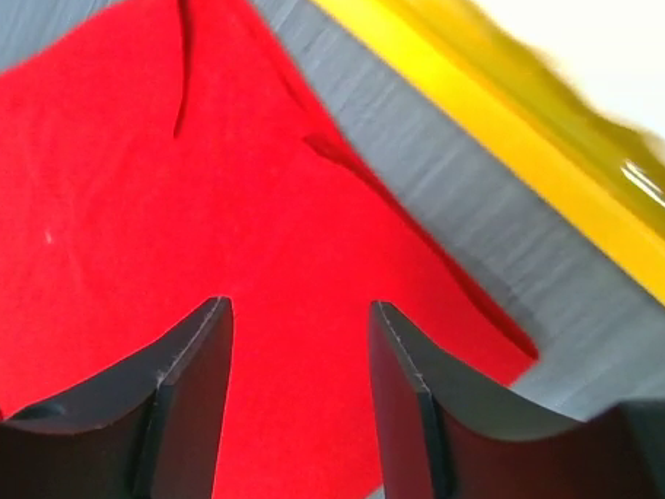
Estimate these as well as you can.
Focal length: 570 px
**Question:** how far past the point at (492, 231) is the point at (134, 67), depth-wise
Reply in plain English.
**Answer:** I'd say 8.3 centimeters.

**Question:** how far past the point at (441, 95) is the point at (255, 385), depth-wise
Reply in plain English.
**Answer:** I'd say 12.5 centimeters.

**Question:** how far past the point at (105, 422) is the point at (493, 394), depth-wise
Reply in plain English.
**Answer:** I'd say 2.0 centimeters.

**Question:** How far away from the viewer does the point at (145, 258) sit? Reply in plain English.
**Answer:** It's 32.3 centimeters away.

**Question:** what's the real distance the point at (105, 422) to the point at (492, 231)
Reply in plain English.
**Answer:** ~18.7 centimeters

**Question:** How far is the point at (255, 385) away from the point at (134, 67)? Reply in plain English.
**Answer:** I'd say 18.5 centimeters.

